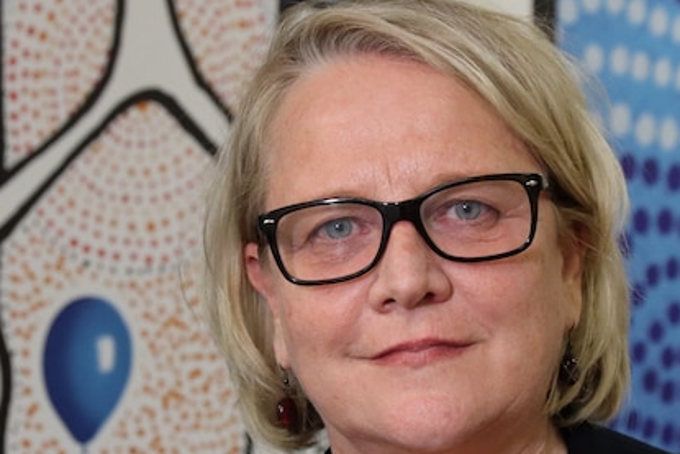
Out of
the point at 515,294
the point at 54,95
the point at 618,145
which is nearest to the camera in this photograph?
the point at 515,294

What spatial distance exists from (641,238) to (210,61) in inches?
45.7

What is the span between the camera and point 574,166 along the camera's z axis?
1509 millimetres

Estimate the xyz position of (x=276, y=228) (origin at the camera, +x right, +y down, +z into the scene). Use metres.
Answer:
(-0.06, 0.00, 1.47)

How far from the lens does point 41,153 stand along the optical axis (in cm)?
232

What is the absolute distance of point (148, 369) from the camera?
8.00ft

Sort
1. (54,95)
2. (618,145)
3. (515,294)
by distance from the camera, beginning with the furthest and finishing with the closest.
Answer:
1. (618,145)
2. (54,95)
3. (515,294)

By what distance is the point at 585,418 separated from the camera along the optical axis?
1.58 m

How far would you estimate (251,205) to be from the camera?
5.12ft

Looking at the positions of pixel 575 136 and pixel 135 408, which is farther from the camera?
pixel 135 408

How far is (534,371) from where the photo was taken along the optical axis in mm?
1442

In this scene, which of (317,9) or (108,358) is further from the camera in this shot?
(108,358)

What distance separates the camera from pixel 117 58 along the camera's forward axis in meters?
2.38

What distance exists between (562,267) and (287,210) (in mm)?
301

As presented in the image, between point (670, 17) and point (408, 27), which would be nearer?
point (408, 27)

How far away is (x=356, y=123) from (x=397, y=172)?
0.22 ft

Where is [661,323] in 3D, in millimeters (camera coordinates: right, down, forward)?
(683, 206, 3281)

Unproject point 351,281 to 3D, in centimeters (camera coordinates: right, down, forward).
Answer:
(1, 5, 141)

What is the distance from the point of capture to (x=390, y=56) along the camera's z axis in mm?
1488

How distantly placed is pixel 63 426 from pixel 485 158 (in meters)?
1.13

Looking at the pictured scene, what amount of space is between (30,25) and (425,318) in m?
1.12

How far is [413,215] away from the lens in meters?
1.40
